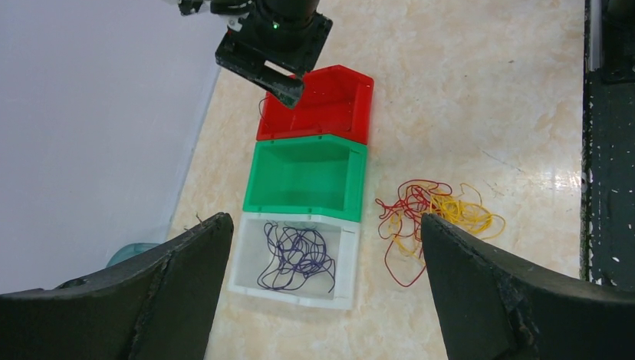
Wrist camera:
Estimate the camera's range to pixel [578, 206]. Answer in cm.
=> 38.7 cm from the camera.
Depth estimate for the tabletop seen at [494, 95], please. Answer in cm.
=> I'd estimate 47.4 cm.
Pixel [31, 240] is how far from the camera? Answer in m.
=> The camera is 0.540 m from pixel [31, 240].
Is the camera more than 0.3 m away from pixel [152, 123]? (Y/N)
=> Y
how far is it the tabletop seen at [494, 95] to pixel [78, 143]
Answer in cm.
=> Around 69.1 cm, point to point.
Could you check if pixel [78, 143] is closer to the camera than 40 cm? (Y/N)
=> N
